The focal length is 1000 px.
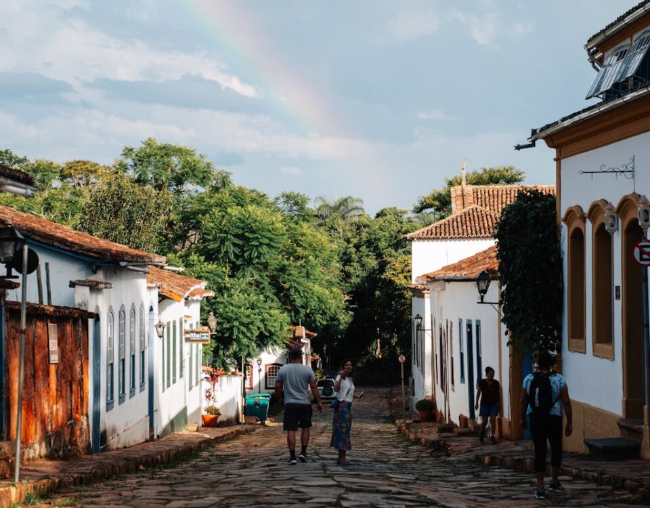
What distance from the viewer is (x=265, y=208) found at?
4878cm

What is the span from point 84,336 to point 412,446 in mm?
10327

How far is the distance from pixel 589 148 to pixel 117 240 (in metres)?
41.3

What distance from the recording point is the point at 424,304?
40.6 m

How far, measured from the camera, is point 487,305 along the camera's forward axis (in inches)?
916

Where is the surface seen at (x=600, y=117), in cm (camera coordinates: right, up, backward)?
(425, 210, -1538)

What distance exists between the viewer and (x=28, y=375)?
12812 mm

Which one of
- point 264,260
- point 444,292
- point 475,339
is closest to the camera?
point 475,339

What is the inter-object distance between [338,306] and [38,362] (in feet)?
133

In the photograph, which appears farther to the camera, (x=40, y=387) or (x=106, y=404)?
(x=106, y=404)

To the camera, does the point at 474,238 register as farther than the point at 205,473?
Yes

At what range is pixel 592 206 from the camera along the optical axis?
16.2 metres

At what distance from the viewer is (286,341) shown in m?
46.6

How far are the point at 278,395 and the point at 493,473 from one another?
3430 mm

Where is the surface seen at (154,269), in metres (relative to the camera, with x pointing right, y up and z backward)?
(-5.45, -0.49, -31.78)

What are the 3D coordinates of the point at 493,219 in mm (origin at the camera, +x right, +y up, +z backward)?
(8529, 1761, -50344)

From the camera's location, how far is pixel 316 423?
128 feet

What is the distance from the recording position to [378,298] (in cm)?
6450

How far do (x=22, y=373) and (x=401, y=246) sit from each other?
192 feet

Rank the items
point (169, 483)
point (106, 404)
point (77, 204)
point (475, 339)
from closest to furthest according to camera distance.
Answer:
point (169, 483) → point (106, 404) → point (475, 339) → point (77, 204)

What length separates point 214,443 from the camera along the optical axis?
2612 centimetres

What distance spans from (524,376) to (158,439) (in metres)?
9.67

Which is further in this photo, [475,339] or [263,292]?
[263,292]
